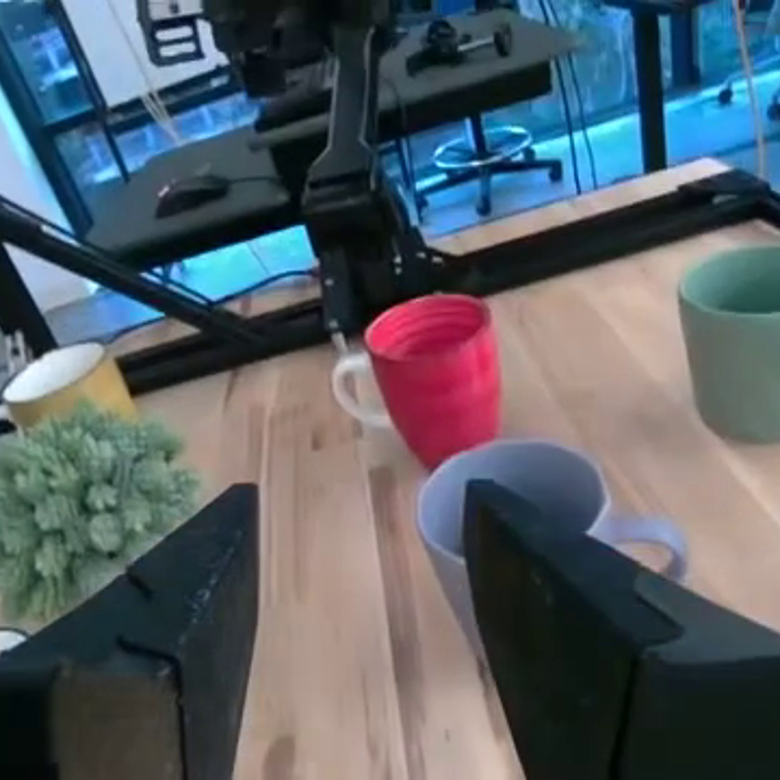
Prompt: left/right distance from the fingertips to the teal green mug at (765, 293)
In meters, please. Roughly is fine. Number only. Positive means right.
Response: 0.29

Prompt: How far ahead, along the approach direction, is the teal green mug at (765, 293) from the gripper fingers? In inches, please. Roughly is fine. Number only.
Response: 14

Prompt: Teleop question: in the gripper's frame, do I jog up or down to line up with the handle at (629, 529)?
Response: down

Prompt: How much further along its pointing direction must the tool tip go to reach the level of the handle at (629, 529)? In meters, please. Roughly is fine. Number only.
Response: 0.17

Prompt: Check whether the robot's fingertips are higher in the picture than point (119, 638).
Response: yes

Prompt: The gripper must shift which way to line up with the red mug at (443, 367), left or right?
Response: right

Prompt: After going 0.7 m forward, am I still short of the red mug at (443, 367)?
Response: no

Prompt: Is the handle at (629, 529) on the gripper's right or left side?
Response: right

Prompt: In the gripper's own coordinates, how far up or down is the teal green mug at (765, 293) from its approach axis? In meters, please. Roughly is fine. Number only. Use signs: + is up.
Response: -0.04

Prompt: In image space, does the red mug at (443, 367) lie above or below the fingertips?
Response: above

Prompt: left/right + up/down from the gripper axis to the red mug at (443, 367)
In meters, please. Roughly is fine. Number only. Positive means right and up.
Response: (0.08, -0.09)

